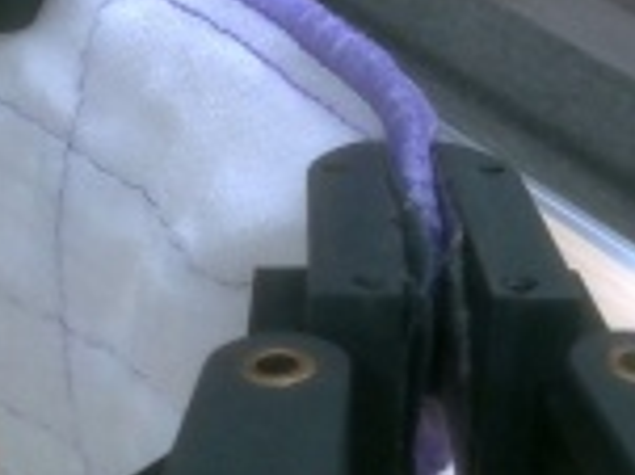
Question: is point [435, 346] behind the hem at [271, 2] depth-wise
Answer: no

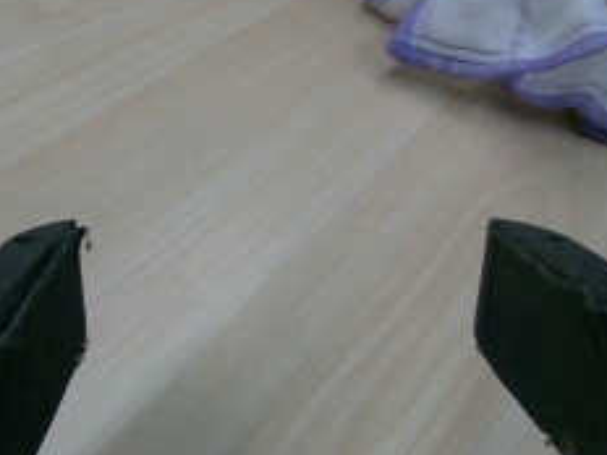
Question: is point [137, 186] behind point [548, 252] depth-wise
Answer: yes

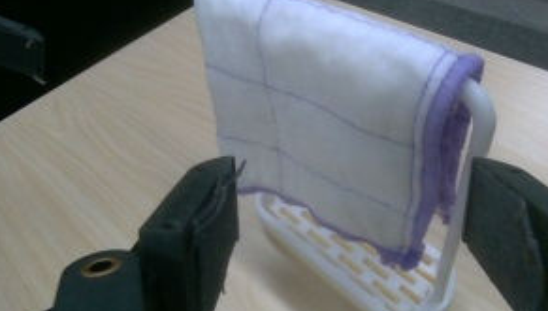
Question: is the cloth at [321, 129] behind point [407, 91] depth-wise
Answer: yes

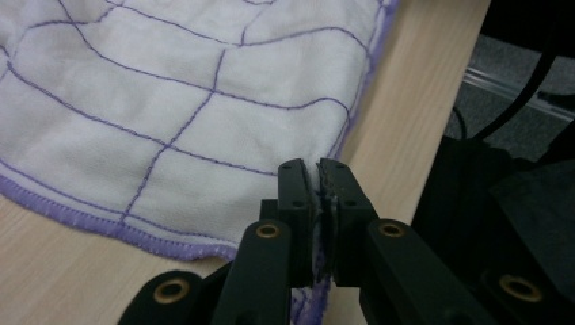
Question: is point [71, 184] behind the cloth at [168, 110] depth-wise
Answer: no

